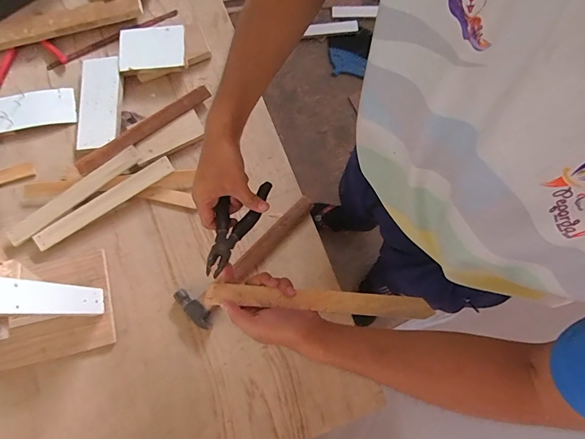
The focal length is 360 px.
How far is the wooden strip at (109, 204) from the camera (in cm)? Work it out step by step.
Edge pixels: (36, 244), (170, 163)
Physical size across the line of sight ≈ 30.1 cm
Apparent size = sqrt((170 - 36)^2 + (244 - 163)^2) = 157 px
Distance = focal length * physical size / apparent size = 360 * 30.1 / 157 = 69.0 cm
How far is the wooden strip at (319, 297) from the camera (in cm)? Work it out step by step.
Edge pixels: (206, 293), (433, 309)
Physical size across the line of sight ≈ 28.9 cm
Apparent size = sqrt((433 - 206)^2 + (309 - 293)^2) = 228 px
Distance = focal length * physical size / apparent size = 360 * 28.9 / 228 = 45.6 cm
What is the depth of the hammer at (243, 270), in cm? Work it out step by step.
Edge pixels: (180, 307), (311, 207)
Physical size across the line of sight ≈ 30.4 cm
Apparent size = sqrt((311 - 180)^2 + (307 - 207)^2) = 165 px
Distance = focal length * physical size / apparent size = 360 * 30.4 / 165 = 66.3 cm
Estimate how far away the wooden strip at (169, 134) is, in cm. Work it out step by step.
Edge pixels: (137, 162), (201, 122)
Physical size across the line of sight ≈ 15.3 cm
Apparent size = sqrt((201 - 137)^2 + (162 - 122)^2) = 75 px
Distance = focal length * physical size / apparent size = 360 * 15.3 / 75 = 73.4 cm
